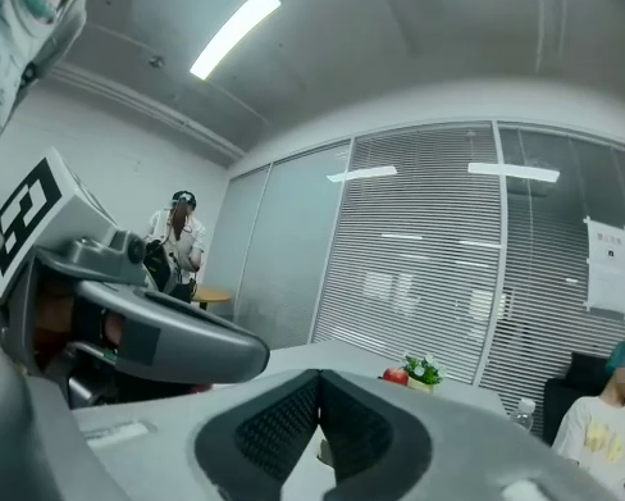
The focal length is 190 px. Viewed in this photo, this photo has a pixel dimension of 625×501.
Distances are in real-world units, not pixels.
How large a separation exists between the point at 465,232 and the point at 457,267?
0.212 metres

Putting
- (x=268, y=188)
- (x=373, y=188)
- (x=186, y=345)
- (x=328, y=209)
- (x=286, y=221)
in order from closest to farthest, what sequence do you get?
(x=186, y=345)
(x=373, y=188)
(x=328, y=209)
(x=286, y=221)
(x=268, y=188)

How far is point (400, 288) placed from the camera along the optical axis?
110.9cm

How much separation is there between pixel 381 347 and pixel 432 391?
0.544 meters

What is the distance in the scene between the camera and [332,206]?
161.3cm

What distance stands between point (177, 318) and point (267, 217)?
216.0cm

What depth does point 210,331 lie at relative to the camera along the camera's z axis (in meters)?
0.088

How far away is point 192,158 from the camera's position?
280.6 cm

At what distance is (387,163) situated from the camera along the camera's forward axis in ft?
4.586

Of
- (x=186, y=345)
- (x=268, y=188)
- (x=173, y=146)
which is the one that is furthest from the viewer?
(x=173, y=146)

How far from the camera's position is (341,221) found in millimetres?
1524

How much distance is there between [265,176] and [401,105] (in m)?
1.721

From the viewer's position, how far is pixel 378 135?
1.518 m

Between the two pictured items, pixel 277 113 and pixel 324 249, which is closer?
pixel 324 249

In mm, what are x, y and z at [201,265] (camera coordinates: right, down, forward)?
(-1788, 218, 2898)

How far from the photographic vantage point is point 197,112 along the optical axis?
2646mm

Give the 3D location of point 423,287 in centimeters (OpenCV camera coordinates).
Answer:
(65.2, 20.9, 102.3)

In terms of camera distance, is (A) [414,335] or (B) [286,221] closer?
(A) [414,335]

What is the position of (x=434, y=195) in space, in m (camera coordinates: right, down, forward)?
(0.783, -0.373, 1.114)

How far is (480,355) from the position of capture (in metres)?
0.710

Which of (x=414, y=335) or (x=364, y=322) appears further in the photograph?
(x=364, y=322)

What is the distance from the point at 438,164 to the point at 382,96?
41.76 inches

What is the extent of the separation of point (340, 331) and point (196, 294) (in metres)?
1.383
